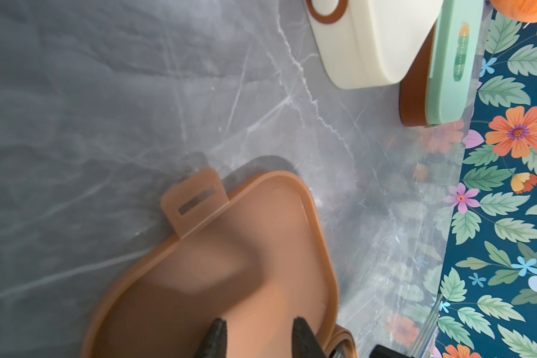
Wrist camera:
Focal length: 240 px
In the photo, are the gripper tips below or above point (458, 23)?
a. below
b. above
a. below
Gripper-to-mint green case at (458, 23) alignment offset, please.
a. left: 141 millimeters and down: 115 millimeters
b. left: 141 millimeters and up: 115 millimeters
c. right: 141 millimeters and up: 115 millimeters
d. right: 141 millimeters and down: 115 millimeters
c. right: 141 millimeters and up: 115 millimeters
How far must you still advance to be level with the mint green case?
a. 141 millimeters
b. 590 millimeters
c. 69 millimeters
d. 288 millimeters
a. 141 millimeters
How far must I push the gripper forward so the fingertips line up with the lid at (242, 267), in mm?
15 millimeters
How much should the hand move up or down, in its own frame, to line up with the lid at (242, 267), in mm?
up: 17 millimeters
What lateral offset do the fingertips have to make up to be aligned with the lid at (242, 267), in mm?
left: 9 millimeters
